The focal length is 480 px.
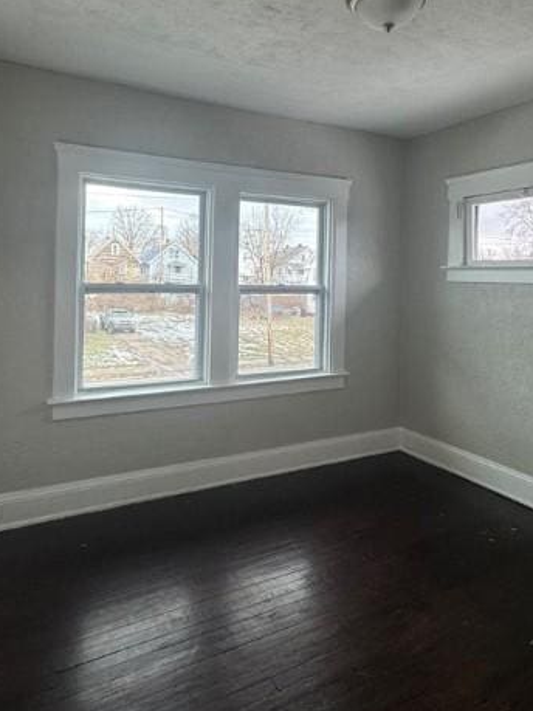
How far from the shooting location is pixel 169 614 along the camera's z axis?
2193 millimetres

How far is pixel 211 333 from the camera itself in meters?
3.24

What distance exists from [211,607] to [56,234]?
2036 millimetres

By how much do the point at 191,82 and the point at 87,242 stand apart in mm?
1140

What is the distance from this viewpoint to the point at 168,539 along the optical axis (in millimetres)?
2719

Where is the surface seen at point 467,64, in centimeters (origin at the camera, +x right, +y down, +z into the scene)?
(107, -156, 241)

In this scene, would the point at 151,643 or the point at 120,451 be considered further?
the point at 120,451

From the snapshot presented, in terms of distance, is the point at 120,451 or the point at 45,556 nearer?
the point at 45,556

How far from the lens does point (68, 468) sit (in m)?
2.88

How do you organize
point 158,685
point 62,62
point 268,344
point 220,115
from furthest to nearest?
point 268,344
point 220,115
point 62,62
point 158,685

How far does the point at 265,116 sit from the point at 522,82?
5.22 feet

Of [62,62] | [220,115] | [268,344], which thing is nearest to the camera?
[62,62]

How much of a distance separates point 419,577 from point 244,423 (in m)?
1.40

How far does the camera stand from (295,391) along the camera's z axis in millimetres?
3634

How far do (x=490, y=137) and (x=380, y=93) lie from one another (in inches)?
36.9

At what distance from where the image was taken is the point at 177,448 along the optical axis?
10.6 ft

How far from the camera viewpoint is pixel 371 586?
245 centimetres

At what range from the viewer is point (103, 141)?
265cm

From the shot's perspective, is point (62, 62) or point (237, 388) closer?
point (62, 62)

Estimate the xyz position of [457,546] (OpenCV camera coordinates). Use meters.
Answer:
(1.00, 0.97, 2.82)

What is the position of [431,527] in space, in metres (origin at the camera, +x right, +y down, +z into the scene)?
(0.92, 0.93, 3.00)

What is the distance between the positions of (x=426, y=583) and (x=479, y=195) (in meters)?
2.46

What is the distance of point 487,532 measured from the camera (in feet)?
9.77
